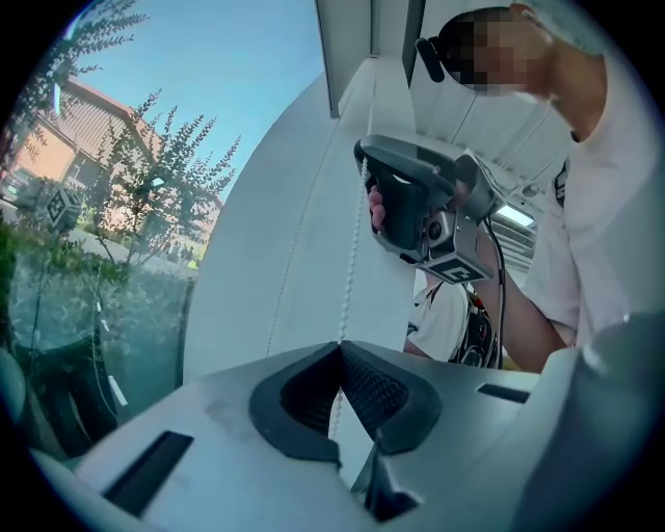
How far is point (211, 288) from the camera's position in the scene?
0.775ft

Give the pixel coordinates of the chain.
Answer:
[350, 271]

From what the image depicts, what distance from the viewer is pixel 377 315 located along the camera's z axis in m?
0.206

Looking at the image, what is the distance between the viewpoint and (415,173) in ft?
0.415

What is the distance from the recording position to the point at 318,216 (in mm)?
252

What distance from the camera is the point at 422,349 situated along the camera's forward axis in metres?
0.474

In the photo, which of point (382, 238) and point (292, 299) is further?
point (292, 299)

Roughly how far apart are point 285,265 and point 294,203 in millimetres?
113

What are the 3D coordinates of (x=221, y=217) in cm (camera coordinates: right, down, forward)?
(-21.9, -9.5, 26.2)

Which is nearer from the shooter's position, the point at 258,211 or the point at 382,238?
the point at 382,238

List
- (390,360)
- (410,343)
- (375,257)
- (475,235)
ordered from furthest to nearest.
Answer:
1. (410,343)
2. (375,257)
3. (475,235)
4. (390,360)

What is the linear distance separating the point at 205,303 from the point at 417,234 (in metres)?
0.342

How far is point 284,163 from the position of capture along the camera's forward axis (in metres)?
0.282

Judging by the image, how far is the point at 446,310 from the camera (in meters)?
0.486

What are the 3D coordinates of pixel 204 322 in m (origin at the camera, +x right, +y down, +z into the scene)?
(-0.232, 0.102, 0.225)

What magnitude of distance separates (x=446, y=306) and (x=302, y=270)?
0.542m

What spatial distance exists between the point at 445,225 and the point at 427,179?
48 mm

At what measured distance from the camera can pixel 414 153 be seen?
11.8cm
